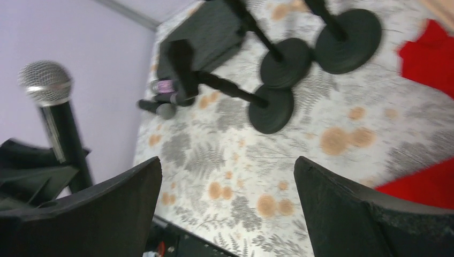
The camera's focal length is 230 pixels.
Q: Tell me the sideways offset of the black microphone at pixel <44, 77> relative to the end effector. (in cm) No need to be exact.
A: 21 cm left
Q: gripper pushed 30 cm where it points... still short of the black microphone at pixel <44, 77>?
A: no
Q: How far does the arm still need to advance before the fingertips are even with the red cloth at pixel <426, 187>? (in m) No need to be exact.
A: approximately 0.04 m
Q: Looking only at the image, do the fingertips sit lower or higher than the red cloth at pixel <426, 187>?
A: higher
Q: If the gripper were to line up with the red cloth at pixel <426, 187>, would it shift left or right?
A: right
